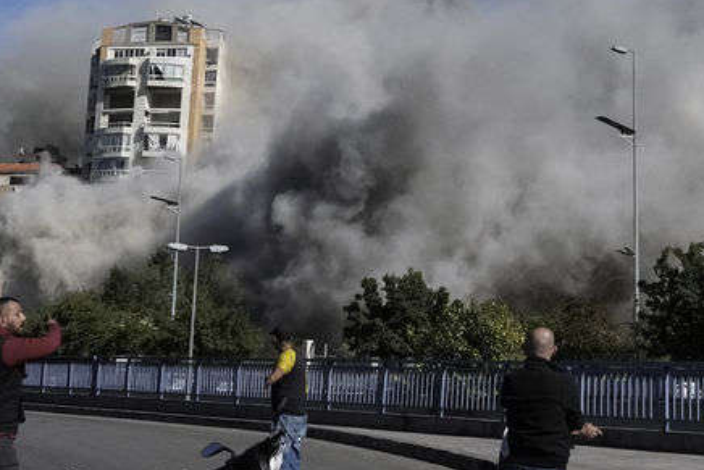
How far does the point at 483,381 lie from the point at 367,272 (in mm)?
48836

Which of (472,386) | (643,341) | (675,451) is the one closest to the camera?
(675,451)

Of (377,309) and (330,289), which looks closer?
(377,309)

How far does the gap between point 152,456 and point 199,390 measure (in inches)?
417

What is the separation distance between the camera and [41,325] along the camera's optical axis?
5224 cm

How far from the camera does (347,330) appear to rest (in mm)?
48377

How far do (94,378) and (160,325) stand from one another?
69.1 feet

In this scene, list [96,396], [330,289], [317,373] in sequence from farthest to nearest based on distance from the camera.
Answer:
[330,289]
[96,396]
[317,373]

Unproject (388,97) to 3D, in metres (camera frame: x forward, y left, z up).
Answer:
(69.09, -2.39, 9.02)

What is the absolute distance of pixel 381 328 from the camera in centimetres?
4604

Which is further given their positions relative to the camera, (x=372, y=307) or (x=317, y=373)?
(x=372, y=307)

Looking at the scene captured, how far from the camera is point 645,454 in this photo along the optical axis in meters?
13.9

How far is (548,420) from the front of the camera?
495cm

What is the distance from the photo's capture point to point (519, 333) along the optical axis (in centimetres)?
3539

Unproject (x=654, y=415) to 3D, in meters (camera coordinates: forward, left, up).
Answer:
(14.91, -4.34, -2.60)

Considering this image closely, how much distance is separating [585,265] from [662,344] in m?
23.0

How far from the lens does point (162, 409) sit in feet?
83.9

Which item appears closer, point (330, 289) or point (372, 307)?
point (372, 307)

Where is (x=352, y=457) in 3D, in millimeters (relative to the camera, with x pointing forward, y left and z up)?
(14952, -12, -3191)

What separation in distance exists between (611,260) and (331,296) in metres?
18.1

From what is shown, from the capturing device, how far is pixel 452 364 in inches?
739

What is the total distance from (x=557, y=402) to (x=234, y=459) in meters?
1.68

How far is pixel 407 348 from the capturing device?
1666 inches
